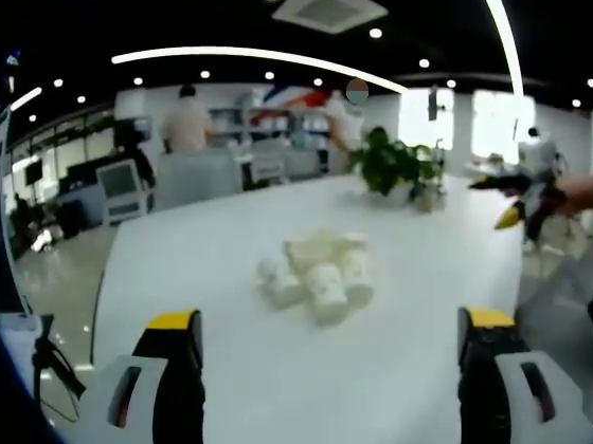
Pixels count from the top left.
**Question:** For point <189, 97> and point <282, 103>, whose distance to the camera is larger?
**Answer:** point <282, 103>

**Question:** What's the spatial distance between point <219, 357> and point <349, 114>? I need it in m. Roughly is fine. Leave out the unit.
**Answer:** 1.9

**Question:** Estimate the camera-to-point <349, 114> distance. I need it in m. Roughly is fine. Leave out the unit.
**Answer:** 1.7

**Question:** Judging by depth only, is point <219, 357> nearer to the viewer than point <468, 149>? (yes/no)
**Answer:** Yes.

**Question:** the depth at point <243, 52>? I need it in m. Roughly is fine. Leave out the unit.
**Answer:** 2.9

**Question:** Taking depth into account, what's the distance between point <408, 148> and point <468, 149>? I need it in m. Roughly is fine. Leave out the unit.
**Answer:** 4.6

